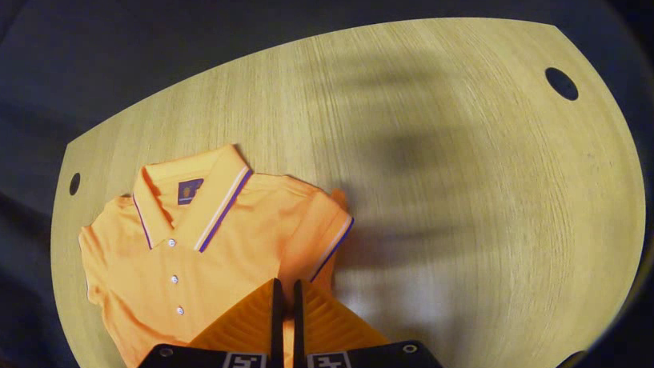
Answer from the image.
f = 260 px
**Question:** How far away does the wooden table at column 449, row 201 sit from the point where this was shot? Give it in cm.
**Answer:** about 19.7 centimeters

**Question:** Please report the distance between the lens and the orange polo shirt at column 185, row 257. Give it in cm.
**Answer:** about 22.6 centimeters

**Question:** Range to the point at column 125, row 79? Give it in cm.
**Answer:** about 27.2 centimeters

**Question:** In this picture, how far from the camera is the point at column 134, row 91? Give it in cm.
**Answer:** about 30.8 centimeters

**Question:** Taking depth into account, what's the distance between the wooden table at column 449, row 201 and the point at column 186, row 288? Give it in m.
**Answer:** about 0.264 meters

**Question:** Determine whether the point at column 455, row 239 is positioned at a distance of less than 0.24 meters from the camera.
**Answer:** yes

